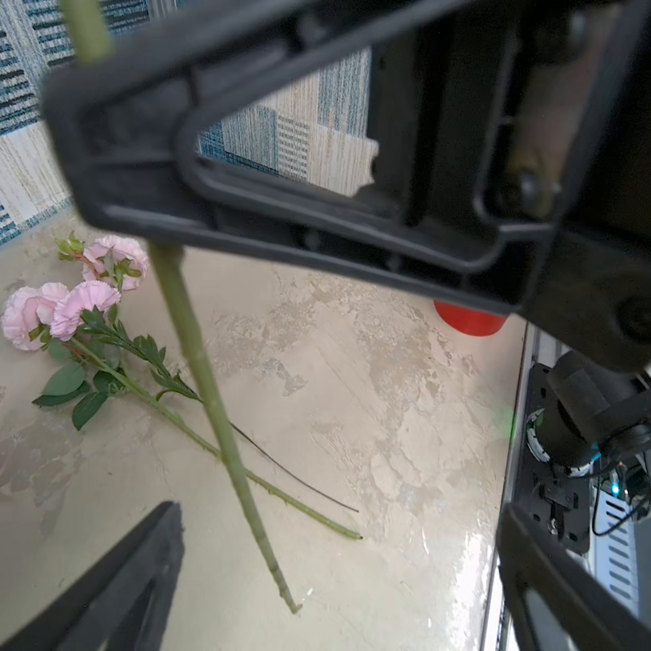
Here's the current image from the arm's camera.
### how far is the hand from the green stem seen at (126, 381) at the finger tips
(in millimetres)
383 mm

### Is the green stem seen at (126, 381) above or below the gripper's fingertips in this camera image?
above

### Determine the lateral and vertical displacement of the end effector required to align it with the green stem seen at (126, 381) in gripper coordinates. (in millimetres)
235 mm to the left, then 151 mm down

